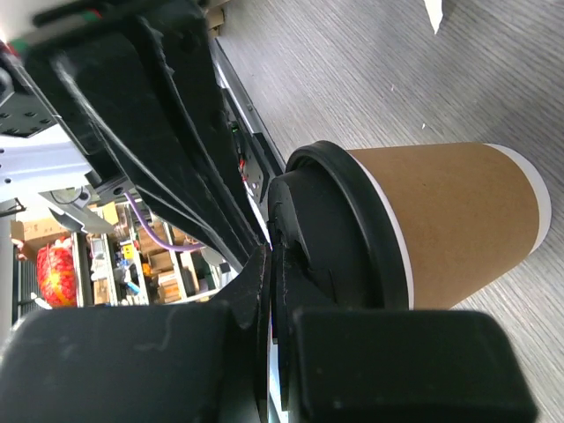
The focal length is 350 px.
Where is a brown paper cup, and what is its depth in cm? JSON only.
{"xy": [467, 204], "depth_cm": 12.2}
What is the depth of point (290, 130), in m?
0.376
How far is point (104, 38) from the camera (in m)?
0.107
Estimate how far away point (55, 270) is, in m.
3.434
